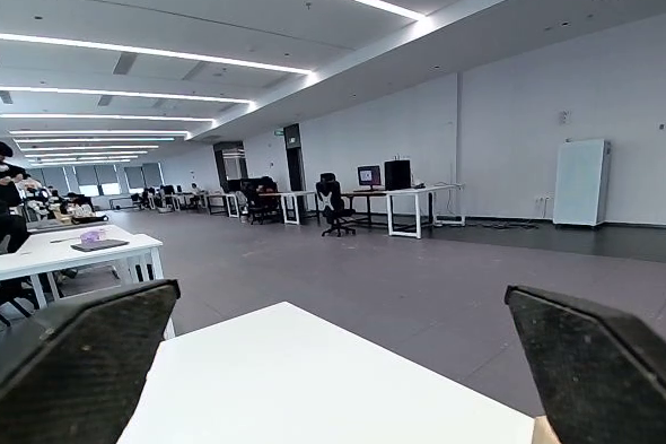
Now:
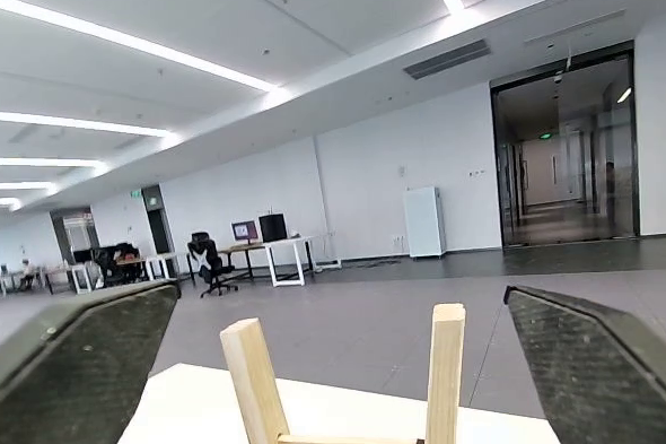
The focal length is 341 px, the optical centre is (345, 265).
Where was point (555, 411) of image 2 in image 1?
on the gripper
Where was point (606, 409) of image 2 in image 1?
on the gripper
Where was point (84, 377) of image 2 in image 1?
on the gripper
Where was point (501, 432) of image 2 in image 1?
out of view
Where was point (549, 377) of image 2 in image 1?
on the gripper
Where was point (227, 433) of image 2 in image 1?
[308, 386]
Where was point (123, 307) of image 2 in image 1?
on the gripper
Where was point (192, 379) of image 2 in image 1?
[292, 321]
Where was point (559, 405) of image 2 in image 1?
on the gripper
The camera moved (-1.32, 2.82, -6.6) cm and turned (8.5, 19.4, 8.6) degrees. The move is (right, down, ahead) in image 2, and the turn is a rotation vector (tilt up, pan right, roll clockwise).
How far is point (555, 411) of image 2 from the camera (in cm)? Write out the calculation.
Same point in image 1: it moves with the camera, so can't triangulate
Depth by eye ≈ 7.7 cm
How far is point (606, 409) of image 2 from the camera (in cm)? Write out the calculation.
Same point in image 1: it moves with the camera, so can't triangulate
Depth by eye ≈ 6.2 cm
